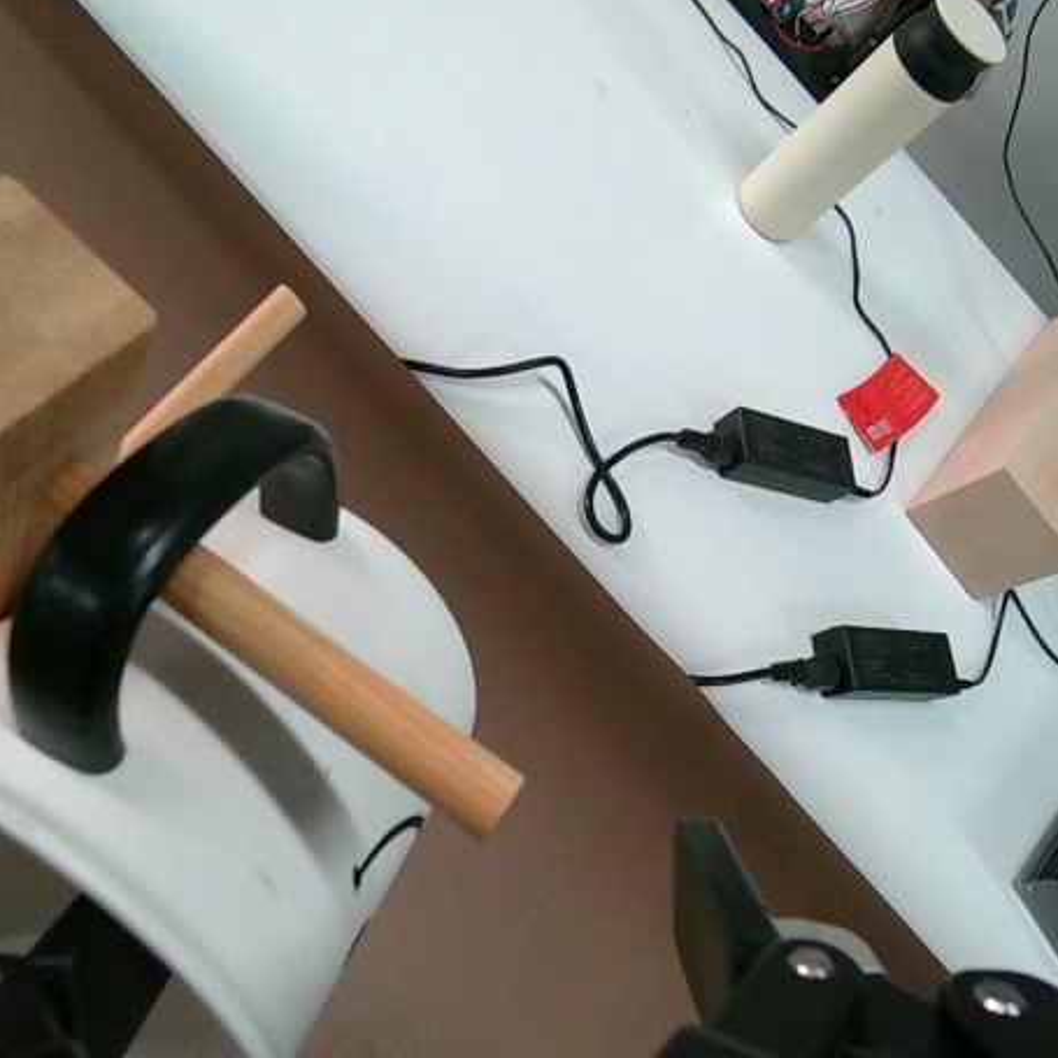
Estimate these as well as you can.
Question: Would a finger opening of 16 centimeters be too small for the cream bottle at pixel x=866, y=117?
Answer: No.

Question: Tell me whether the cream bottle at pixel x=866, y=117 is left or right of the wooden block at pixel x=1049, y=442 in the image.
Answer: Left.

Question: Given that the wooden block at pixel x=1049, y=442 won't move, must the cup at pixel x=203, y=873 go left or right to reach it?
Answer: Right.

